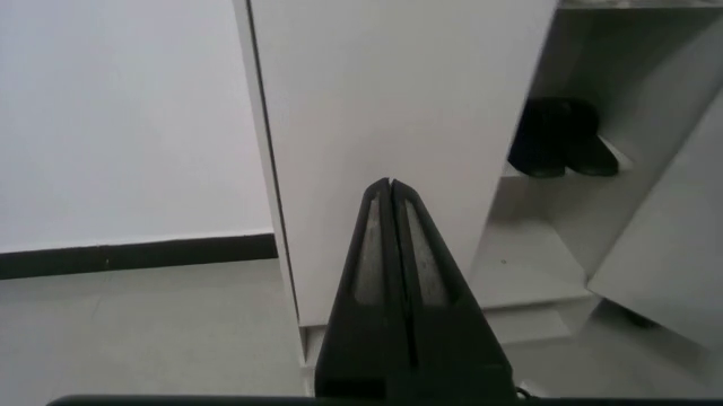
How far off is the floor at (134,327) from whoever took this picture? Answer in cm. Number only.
65.0

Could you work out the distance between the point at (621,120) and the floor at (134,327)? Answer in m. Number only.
0.842

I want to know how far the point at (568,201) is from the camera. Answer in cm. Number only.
62.4

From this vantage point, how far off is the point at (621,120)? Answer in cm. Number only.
49.9

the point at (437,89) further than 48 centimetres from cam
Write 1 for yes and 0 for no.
0

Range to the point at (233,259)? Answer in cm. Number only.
74.8

